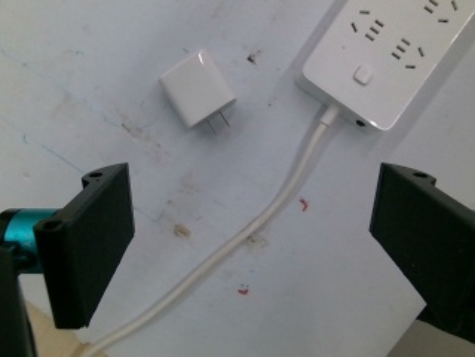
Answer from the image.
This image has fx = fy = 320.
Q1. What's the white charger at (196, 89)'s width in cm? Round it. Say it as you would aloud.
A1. Four centimetres.

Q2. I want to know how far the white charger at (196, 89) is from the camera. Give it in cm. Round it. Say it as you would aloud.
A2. Twenty-six centimetres.

